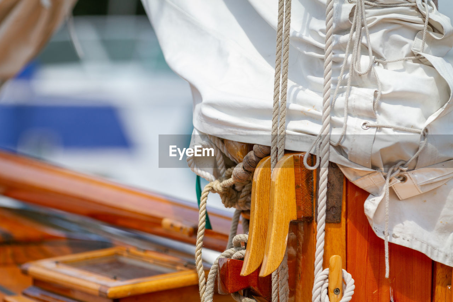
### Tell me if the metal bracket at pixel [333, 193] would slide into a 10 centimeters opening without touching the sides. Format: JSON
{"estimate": true}

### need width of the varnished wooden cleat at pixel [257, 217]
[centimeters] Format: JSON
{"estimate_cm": 3.4}

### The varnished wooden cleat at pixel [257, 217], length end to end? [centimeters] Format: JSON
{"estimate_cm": 22.4}

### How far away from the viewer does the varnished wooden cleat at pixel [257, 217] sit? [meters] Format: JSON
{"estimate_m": 1.198}

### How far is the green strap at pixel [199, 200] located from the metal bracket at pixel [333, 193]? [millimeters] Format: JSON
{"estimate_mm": 545}

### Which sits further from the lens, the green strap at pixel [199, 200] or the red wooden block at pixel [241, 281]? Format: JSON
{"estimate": "green strap"}

